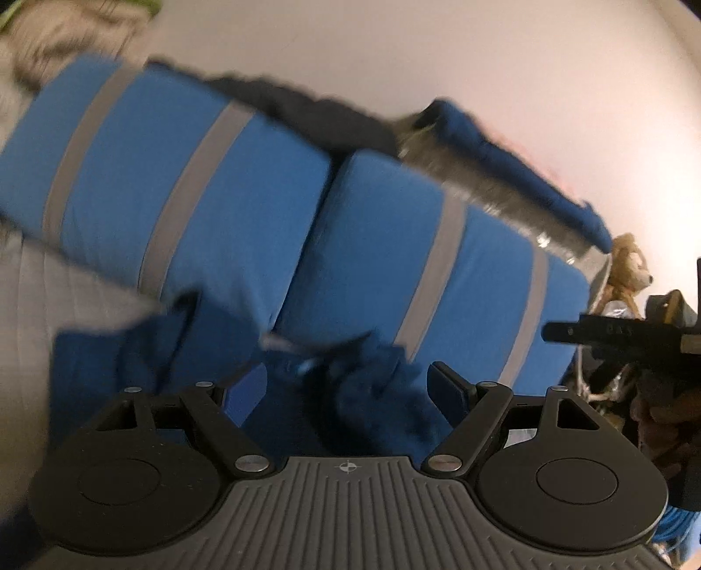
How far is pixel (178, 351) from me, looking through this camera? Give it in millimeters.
Maybe 253 millimeters.
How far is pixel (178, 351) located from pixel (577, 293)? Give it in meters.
Roughly 0.638 meters in a straight line.
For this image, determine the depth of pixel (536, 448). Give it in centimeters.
I'd say 5.9 centimeters.
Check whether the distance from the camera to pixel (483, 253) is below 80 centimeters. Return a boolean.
true
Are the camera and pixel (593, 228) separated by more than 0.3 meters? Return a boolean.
true
